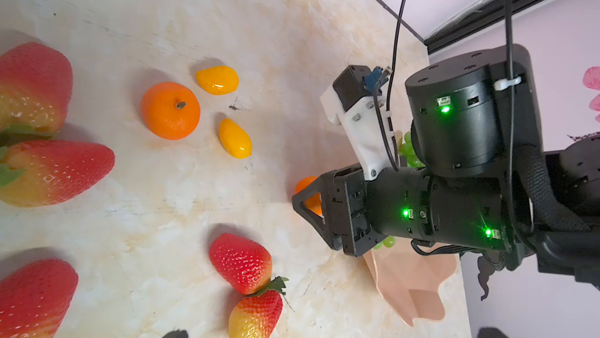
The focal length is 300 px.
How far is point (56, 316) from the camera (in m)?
0.17
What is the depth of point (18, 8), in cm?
19.3
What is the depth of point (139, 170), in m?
0.23
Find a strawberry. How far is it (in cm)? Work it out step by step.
Location: (21, 88)
Opposite edges: (18, 123), (25, 43)
Size in pixels = √((25 − 18)² + (123 − 43)²) = 80 px
Real size ≈ 4.8 cm
Depth = focal length × real size / size in pixels = 300 × 4.8 / 80 = 18.0 cm
